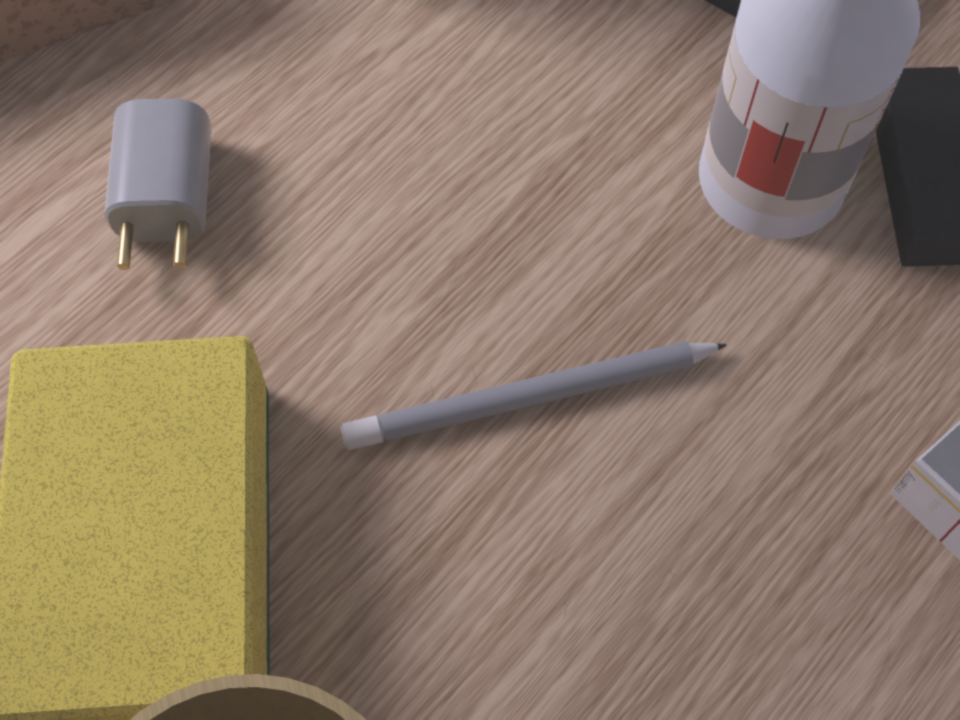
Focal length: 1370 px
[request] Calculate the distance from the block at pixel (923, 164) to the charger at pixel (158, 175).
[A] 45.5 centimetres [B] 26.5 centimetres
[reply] [B]
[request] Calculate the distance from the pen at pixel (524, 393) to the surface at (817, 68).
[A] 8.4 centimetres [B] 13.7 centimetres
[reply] [B]
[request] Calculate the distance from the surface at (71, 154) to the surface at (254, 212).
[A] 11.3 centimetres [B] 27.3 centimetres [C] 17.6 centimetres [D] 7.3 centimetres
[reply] [D]
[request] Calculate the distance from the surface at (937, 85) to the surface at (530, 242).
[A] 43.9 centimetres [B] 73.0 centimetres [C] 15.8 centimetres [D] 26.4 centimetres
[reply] [C]
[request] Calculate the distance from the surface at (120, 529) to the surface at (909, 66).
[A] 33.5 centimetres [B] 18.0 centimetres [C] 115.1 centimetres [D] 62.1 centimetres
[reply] [A]
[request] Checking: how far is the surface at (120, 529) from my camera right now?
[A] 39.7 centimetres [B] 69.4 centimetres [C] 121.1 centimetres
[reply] [A]
